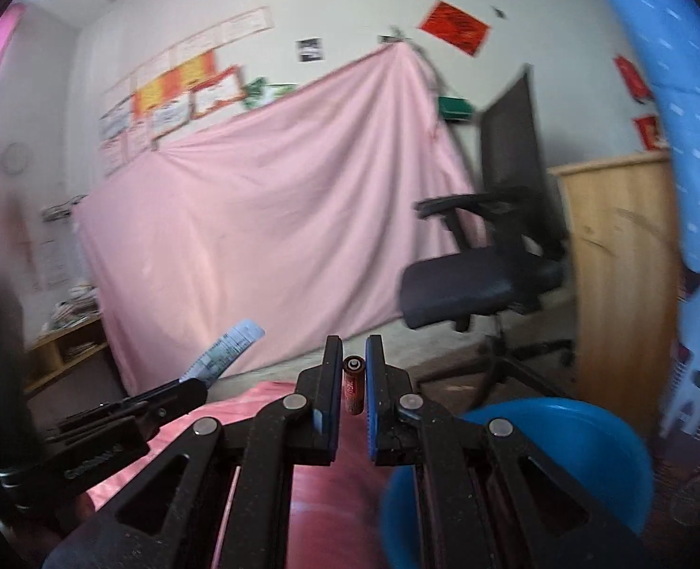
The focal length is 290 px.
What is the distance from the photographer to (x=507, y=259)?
496 millimetres

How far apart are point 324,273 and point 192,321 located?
2.147 feet

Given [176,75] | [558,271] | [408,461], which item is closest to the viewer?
[408,461]

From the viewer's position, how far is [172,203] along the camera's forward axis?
1093 millimetres

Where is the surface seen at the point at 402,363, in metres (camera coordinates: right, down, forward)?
(0.240, 0.366, 1.289)

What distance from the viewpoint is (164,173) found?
106.8 cm

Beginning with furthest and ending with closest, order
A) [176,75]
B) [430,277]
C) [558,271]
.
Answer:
[176,75]
[430,277]
[558,271]

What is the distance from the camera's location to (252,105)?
1.048 metres

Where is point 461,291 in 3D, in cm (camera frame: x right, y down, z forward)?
(23.9, 1.6, 59.0)

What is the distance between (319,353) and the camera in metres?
1.264

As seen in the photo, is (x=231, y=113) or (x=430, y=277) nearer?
(x=430, y=277)

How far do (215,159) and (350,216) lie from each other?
2.121ft

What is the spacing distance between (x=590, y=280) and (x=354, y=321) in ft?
2.943

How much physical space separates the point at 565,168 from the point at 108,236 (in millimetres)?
1772

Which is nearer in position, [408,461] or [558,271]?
[408,461]

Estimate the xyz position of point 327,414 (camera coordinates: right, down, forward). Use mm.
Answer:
(-6, 38, 78)

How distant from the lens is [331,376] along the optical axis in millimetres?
95

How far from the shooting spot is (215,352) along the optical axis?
166 millimetres

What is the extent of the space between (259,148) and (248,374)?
1.022 m

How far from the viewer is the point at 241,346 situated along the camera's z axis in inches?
6.76

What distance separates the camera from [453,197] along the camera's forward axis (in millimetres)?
482

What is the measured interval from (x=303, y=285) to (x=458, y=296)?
2.361ft
